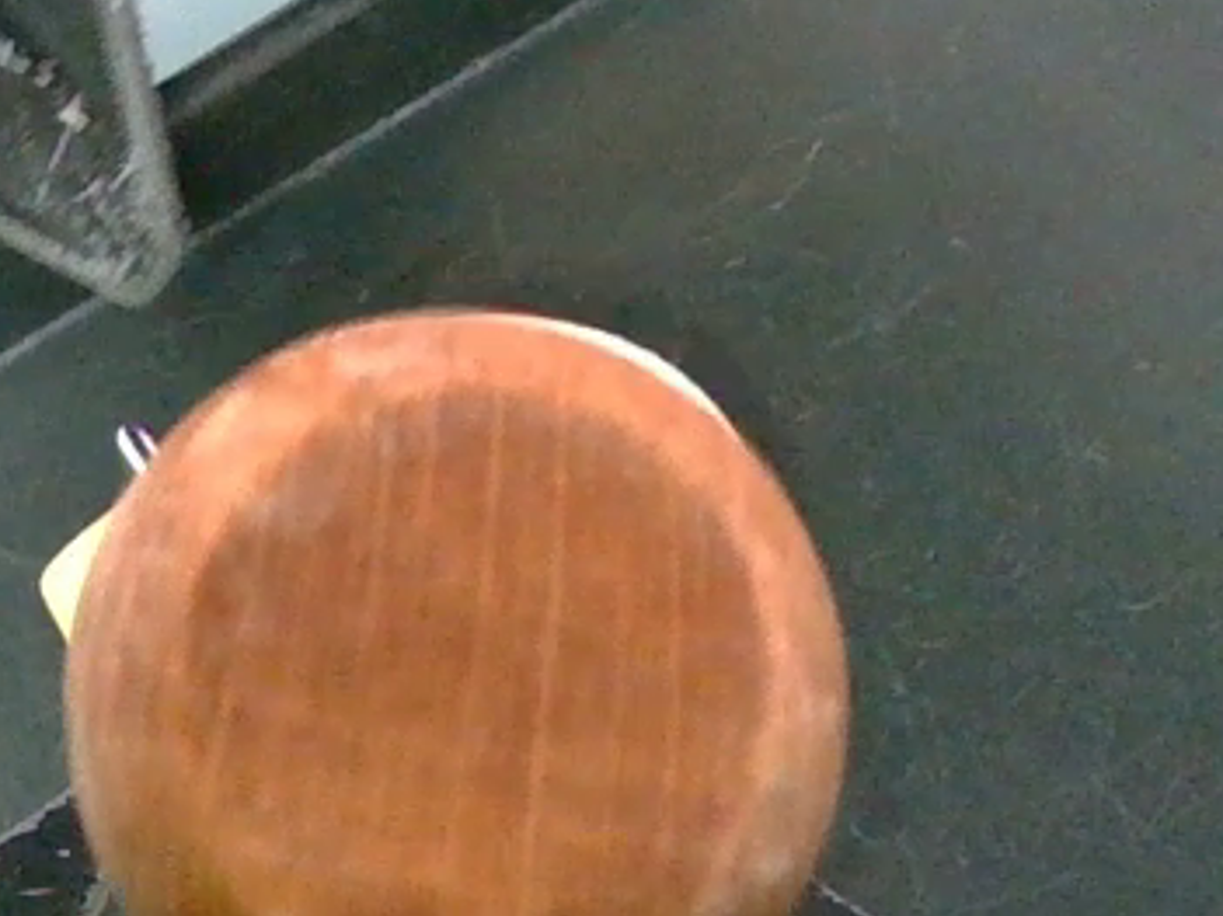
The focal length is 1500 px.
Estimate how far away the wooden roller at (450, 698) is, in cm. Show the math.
Real size ~ 3.9 cm
Opposite edges: (67, 698), (844, 698)
Size in pixels = 844 - 67 = 777 px
Depth = focal length * real size / size in pixels = 1500 * 3.9 / 777 = 7.5 cm
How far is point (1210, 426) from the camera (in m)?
0.218
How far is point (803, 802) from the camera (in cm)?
7.2
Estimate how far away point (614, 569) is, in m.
0.073
